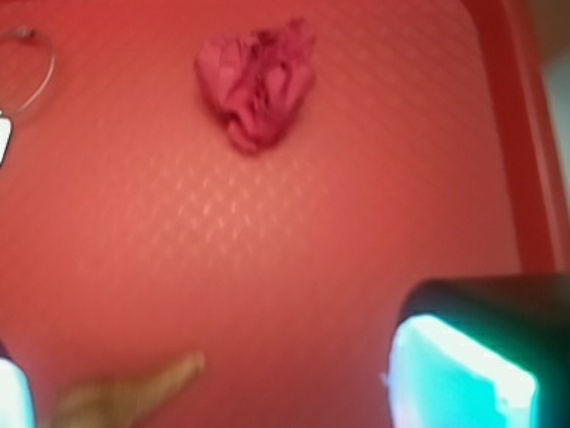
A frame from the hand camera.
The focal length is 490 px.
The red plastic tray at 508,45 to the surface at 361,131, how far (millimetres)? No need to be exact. 76
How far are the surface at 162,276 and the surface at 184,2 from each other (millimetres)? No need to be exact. 130
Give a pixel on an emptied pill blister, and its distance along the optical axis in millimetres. Emptied pill blister not visible.
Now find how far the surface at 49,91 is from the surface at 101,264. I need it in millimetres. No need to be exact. 85
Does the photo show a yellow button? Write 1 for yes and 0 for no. 0
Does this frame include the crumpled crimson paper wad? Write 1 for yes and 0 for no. 1
